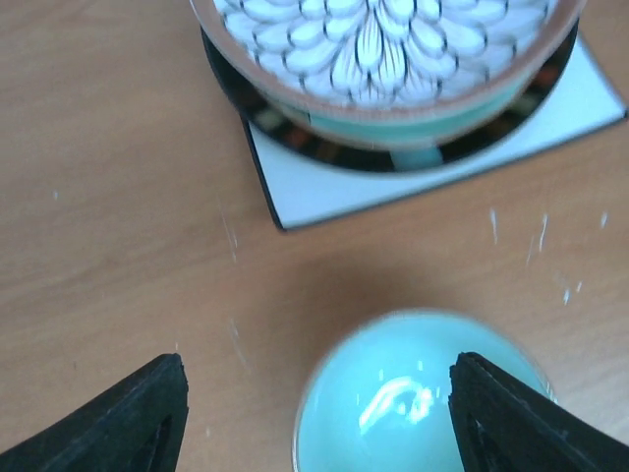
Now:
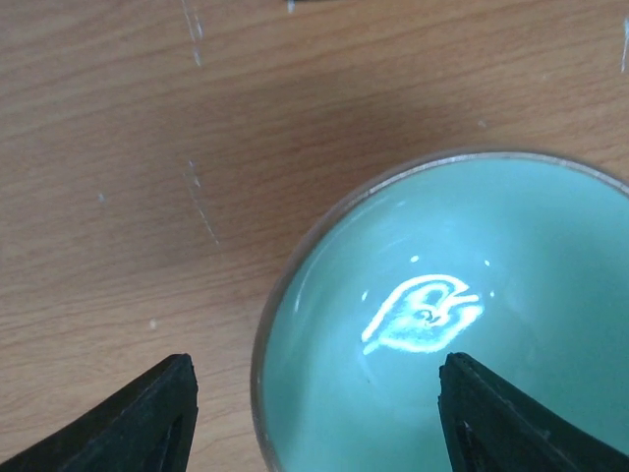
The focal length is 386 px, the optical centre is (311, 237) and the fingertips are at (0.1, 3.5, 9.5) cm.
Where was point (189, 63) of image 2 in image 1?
[229, 261]
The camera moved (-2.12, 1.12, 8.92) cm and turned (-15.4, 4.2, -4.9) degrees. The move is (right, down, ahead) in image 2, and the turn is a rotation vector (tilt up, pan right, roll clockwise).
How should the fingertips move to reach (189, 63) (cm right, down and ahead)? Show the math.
In image 1: (229, 261)
Lens distortion: small
Corrected for the turn = (229, 261) rotated by (15.4, -4.2, 4.9) degrees = (199, 147)
Parallax in y = 147 - 63 = 84 px
Pixels from centre = 147 - 237 = -90 px
Depth = (focal length * move down - pixels from centre * move ahead) / parallax = (386 * 1.12 - (-90) * 8.92) / 84 = (432.32 - (-802.8)) / 84 = 1235.12 / 84 = 14.7 cm
Right of the camera = (x - centre x) * depth / focal length = (189 - 311) * 14.7 / 386 = -4.6 cm
Down from the camera = (y - centre y) * depth / focal length = (63 - 237) * 14.7 / 386 = -6.6 cm
Offset = (right, down, depth) - fingertips = (-4.6, -6.6, 14.7) - (0.1, 3.5, 9.5) = (-4.7, -10.1, 5.2) cm
Between the fingers? no
